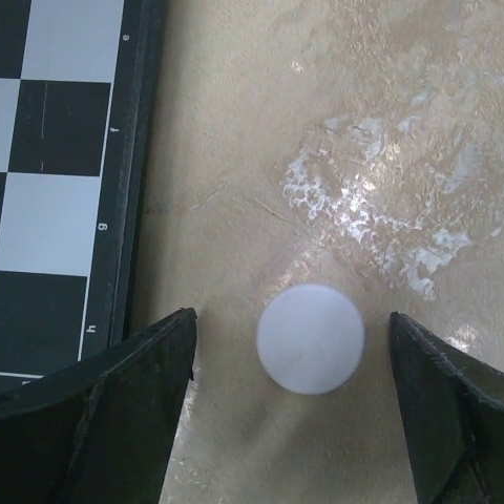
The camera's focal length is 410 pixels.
For my lab report, what is the width of the white cap @ (311,338), in centimeters? No need to be exact.
4 cm
Estimate the distance from the camera to the chessboard @ (63,68). (Unit: centimeters) No need to be exact.
15 cm
From the camera, how far is the white cap @ (311,338), in centimeters? No need to be exact.
15 cm
